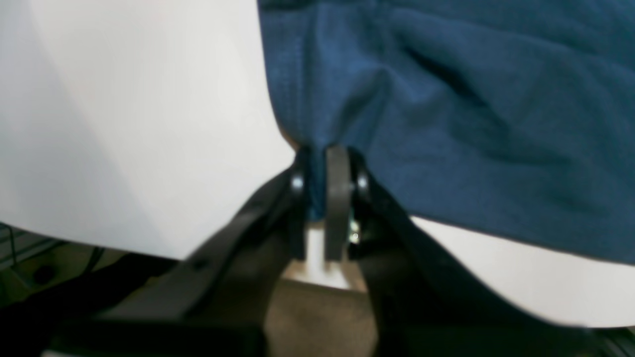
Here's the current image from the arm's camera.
quick q: the surface at (88, 240) under 4 inches from the cam?
nope
How far does the camera sit from the surface at (81, 46)? A rough figure will do. Reply in plain English.
Estimated at 4 inches.
Estimate depth: the surface at (148, 41). A rough figure will do. Reply in plain English.
Its depth is about 4 inches.
What is the distance between the camera and the surface at (209, 85)? A rough figure will do. Reply in plain English.
Approximately 4 inches.
